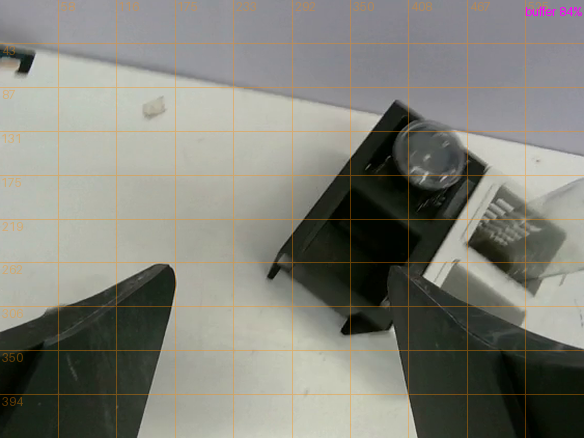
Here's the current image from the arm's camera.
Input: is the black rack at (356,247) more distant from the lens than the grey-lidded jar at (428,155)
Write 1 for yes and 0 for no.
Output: 1
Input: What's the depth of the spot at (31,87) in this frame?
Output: 47.9 cm
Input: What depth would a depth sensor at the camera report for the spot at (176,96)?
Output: 50.1 cm
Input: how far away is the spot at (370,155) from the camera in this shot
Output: 35.9 cm
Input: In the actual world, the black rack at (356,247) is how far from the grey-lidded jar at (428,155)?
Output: 14.8 cm
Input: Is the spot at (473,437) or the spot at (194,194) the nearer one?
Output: The spot at (473,437)
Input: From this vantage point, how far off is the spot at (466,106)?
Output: 51.3 cm
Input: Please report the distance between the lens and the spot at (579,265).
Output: 29.5 cm
